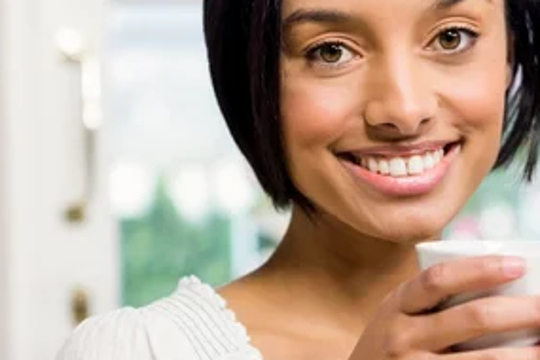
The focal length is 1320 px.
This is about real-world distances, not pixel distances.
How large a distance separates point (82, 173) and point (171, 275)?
0.23 metres

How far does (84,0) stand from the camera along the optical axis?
2.14 meters

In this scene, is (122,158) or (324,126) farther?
(122,158)

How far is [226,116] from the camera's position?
1.05 metres

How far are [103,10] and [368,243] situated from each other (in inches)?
46.6

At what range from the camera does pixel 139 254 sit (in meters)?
2.18

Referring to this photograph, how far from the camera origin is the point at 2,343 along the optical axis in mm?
1983

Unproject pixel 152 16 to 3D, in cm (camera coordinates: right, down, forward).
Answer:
(-19, -27, 218)

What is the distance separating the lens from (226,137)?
2.18m

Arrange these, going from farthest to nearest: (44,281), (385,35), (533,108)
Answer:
1. (44,281)
2. (533,108)
3. (385,35)

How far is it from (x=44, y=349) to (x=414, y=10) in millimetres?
1263

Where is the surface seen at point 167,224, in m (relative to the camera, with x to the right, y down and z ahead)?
(-0.17, 0.07, 2.18)

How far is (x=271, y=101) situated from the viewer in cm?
97

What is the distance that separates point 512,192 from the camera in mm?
2160

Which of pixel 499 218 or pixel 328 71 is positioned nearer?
pixel 328 71

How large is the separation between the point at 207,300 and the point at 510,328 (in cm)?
36

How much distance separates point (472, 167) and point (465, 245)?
19 cm

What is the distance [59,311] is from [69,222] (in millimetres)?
143

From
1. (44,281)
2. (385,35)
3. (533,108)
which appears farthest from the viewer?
(44,281)

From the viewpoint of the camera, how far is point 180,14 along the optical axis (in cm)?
218

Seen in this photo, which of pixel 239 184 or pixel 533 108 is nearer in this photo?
pixel 533 108

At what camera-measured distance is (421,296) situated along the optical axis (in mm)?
793

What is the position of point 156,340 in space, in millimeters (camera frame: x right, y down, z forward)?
(-88, 124, 1019)
